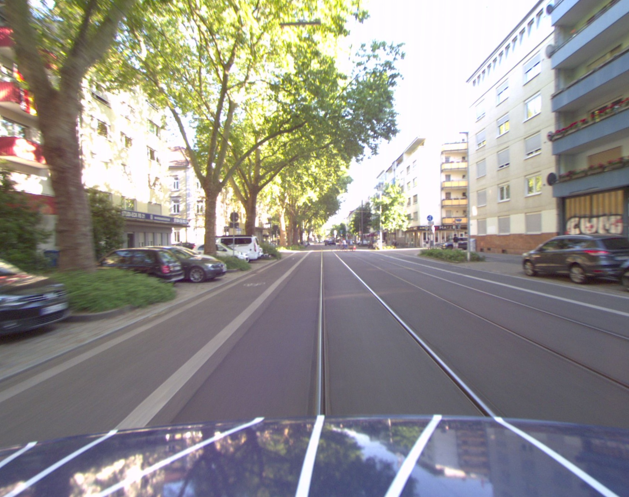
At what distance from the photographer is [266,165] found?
1346 inches

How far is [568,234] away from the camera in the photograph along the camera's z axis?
20971 mm

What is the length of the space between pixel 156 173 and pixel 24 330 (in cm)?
3343

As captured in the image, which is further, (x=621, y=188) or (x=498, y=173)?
(x=498, y=173)

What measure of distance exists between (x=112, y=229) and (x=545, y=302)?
2490cm

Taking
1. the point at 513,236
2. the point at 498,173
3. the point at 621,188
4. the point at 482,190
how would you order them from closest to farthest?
the point at 621,188, the point at 513,236, the point at 498,173, the point at 482,190

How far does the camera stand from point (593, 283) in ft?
41.3

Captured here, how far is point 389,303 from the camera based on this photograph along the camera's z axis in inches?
350

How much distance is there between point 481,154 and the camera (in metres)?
32.1

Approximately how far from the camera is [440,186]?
5252 centimetres

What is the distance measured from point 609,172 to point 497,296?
42.9 feet

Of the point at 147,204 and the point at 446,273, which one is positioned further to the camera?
the point at 147,204

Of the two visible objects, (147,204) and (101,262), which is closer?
(101,262)

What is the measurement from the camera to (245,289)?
499 inches

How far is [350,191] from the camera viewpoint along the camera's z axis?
70455 millimetres

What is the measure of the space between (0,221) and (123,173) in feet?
51.3

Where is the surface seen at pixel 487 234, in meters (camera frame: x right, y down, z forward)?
(15.84, -1.34, 31.20)

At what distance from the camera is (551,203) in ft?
73.1

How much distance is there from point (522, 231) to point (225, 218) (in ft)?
152

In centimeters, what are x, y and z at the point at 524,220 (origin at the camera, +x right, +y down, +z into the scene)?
(1570, -211, 2535)

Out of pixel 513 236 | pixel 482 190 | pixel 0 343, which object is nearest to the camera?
pixel 0 343

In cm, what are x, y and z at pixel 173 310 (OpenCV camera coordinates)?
(-370, 161, 916)

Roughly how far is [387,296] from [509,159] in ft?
78.1
